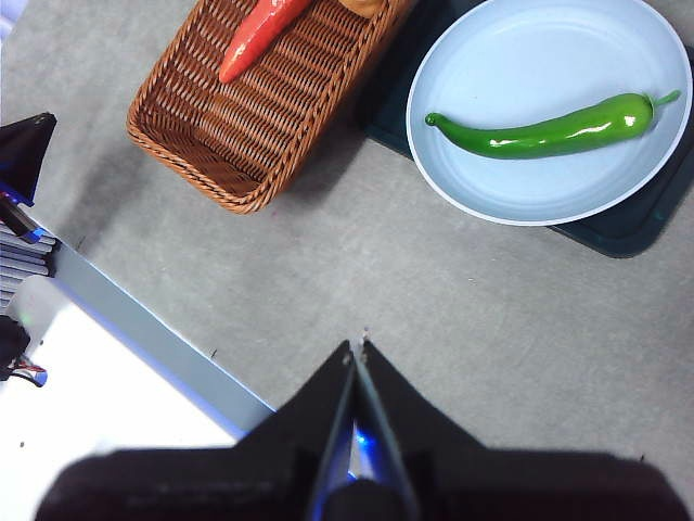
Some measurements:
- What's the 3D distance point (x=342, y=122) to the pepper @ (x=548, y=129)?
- About 7.3in
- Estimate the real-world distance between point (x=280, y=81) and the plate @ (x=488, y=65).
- About 7.8in
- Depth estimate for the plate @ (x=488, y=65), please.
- About 15.9in
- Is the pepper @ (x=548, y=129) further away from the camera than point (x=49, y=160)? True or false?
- False
